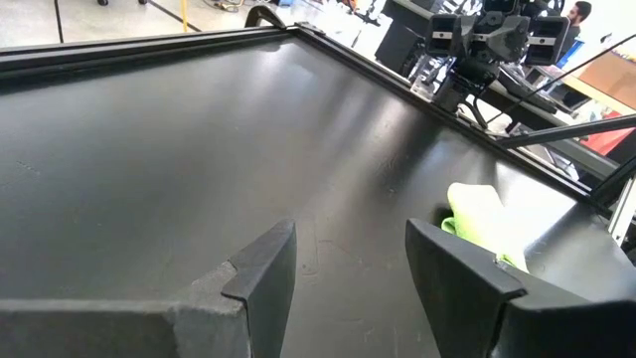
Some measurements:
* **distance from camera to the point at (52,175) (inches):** 8.3
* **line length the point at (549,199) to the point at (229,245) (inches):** 23.2
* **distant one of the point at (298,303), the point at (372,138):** point at (372,138)
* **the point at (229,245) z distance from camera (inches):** 9.0
